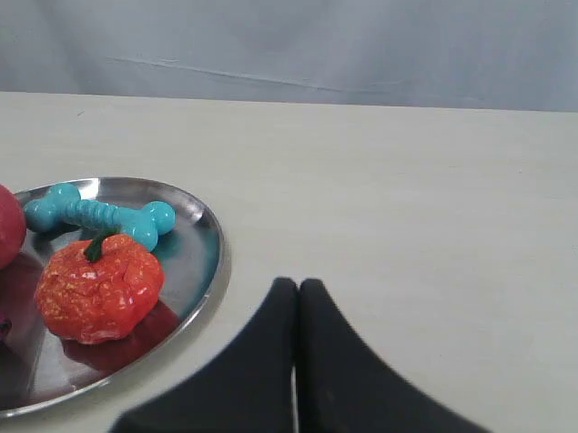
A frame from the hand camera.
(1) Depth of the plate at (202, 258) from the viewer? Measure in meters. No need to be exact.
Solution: 0.39 meters.
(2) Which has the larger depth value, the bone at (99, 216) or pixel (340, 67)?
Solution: Pixel (340, 67).
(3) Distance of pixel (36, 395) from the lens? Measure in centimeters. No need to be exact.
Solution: 29 centimeters.
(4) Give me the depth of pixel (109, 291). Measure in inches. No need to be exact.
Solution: 12 inches.
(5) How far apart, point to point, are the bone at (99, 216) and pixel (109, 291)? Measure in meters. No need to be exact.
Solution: 0.12 meters.
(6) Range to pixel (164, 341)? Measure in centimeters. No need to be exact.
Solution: 31 centimeters.
